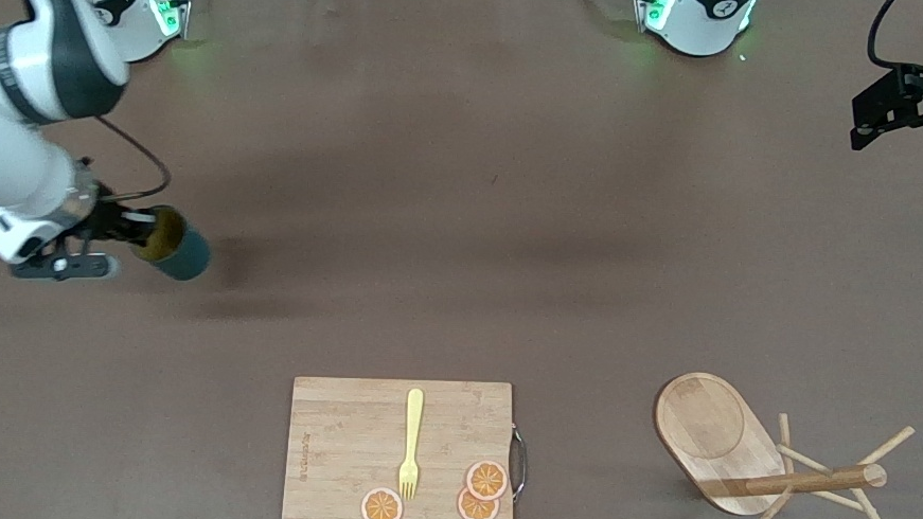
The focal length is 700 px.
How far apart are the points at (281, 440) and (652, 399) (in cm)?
56.4
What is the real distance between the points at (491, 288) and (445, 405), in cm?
20.5
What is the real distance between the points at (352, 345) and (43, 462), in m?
0.490
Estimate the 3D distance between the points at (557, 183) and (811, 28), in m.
0.591
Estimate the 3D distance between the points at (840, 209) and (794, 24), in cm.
38.0
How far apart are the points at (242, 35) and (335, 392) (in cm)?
70.5
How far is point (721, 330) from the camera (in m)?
1.093
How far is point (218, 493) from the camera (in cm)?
102.4
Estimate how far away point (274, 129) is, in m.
1.236
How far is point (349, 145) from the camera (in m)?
1.224
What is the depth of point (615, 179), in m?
1.189
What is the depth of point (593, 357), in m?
1.082
